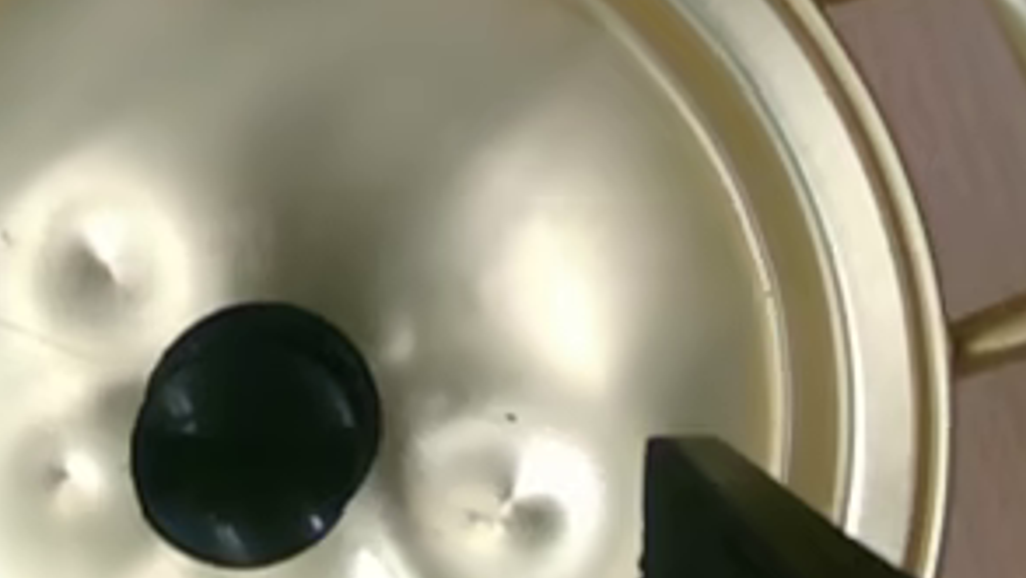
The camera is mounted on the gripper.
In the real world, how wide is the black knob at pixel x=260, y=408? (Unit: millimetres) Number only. 27
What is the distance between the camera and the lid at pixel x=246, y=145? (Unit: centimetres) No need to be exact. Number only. 18
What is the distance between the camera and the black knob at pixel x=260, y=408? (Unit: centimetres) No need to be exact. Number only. 15
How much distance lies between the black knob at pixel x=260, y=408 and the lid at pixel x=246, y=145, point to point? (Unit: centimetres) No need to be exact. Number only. 4
